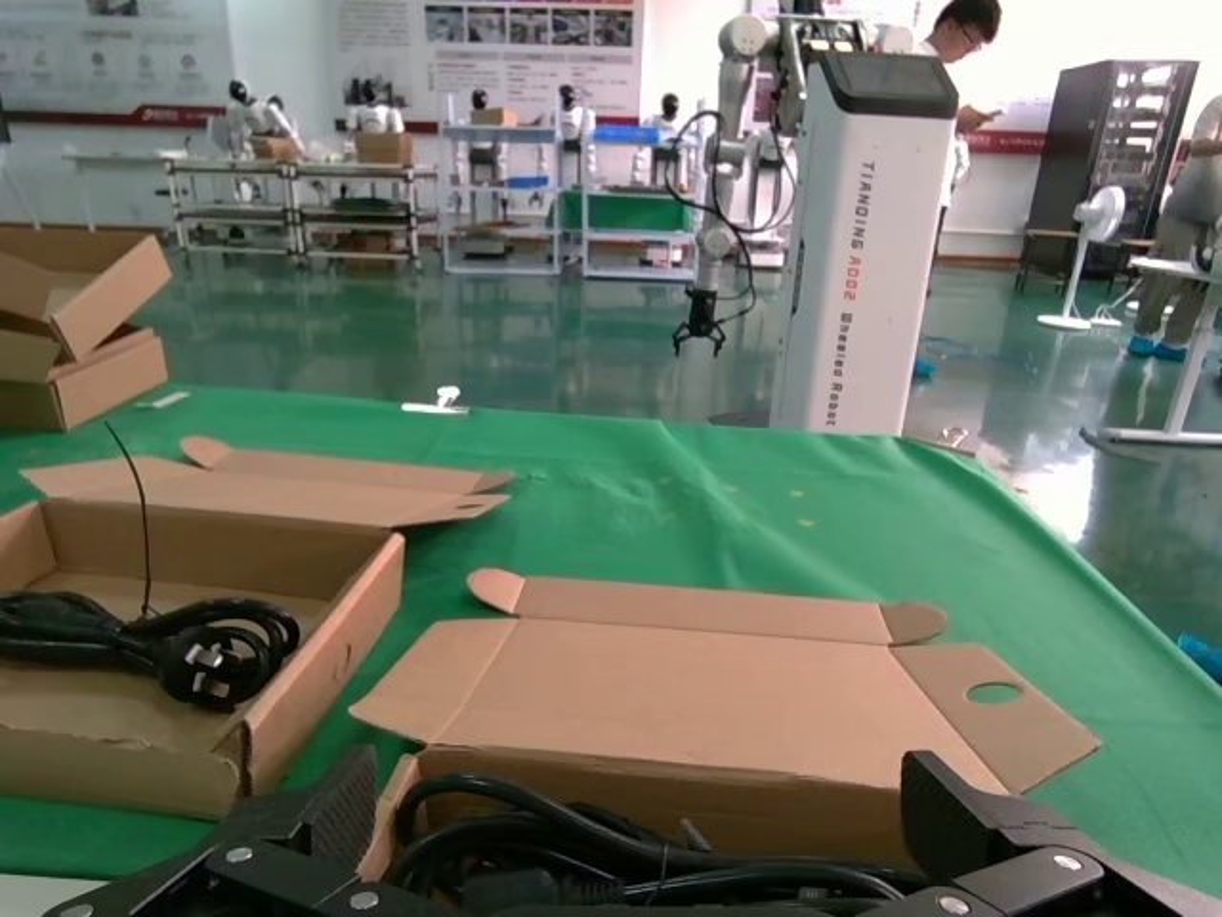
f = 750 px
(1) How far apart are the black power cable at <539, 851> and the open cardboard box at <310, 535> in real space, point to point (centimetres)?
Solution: 27.5
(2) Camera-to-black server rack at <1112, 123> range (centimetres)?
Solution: 448.4
